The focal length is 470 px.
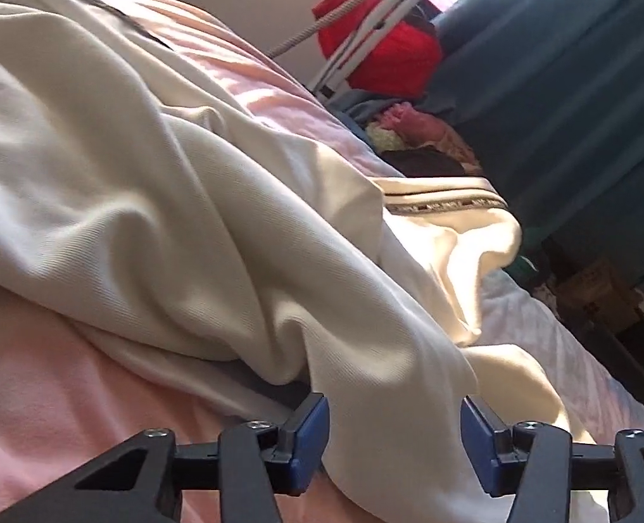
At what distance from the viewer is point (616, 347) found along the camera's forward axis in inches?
47.79

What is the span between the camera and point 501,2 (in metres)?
1.35

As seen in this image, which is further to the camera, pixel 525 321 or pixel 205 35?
pixel 525 321

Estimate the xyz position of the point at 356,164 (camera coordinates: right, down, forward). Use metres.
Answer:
(0.044, -0.128, 0.611)

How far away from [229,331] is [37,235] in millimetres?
106

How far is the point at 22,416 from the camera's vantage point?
15.7 cm

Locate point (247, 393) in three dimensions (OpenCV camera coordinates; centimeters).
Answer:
(-4.0, 6.8, 23.9)

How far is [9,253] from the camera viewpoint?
17.5cm

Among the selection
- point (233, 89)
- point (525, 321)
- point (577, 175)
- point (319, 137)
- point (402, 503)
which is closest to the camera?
point (402, 503)

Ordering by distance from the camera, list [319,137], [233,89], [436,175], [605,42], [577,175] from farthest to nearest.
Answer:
1. [577,175]
2. [605,42]
3. [436,175]
4. [319,137]
5. [233,89]

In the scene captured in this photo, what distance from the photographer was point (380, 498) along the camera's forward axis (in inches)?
8.63

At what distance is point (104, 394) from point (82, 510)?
0.461 feet

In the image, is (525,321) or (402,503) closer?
(402,503)

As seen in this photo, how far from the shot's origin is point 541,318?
75.1cm

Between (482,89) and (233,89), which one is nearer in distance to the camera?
(233,89)

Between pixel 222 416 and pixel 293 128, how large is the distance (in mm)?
390

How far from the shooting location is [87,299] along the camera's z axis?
0.19 m

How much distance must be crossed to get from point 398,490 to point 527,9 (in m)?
1.64

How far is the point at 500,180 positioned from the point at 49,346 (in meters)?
1.74

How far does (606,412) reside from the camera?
683mm

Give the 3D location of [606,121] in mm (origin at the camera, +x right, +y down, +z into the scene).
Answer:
(1063, -561, 1515)

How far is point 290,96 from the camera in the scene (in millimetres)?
580

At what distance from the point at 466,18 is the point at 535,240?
79.7 cm
